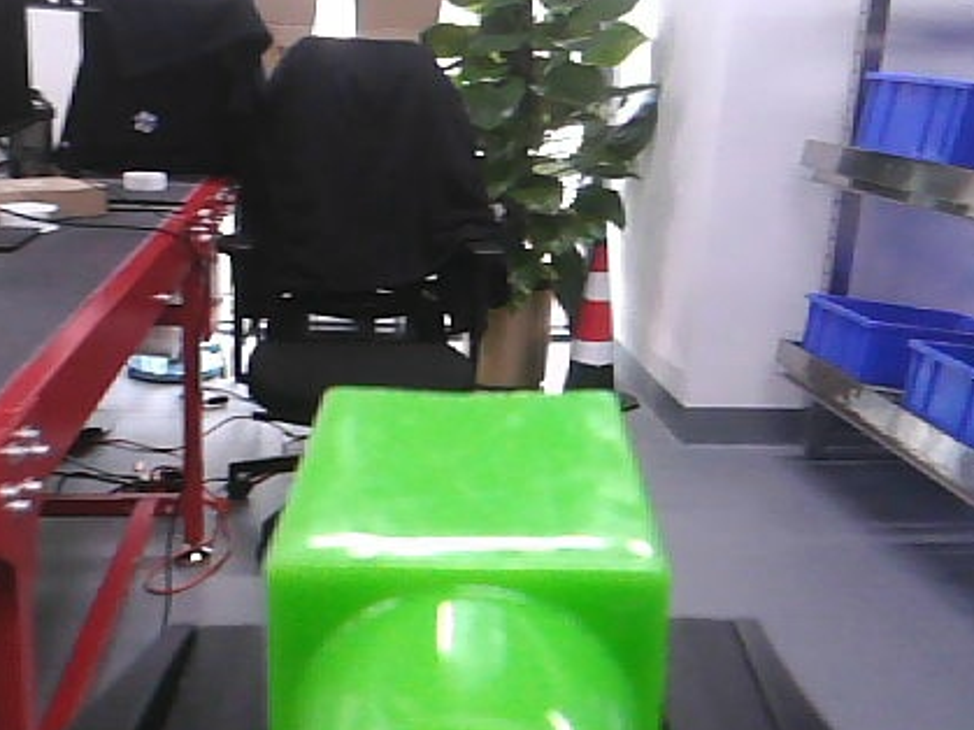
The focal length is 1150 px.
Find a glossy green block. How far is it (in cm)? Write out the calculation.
Pixel: (473, 582)
Edge pixels: (271, 682), (664, 688)
Apparent span = √((664 - 271)² + (688 - 682)²) = 393 px
Real span ≈ 3.1 cm
Depth = focal length · real span / apparent span = 1150 · 3.1 / 393 = 9.1 cm
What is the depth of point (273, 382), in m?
2.364
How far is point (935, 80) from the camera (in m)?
2.431
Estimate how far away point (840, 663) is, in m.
2.160
